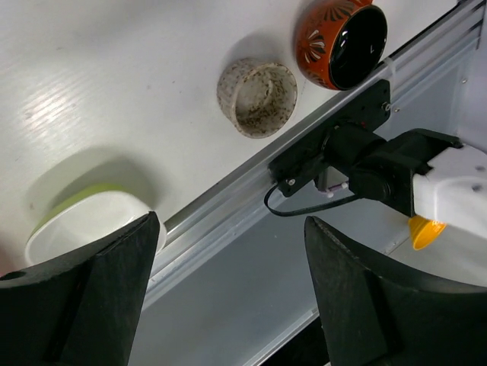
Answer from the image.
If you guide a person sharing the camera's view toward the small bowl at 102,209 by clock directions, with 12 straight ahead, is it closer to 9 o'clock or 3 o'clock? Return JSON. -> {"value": "9 o'clock"}
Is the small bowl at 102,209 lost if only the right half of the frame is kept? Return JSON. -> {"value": "yes"}
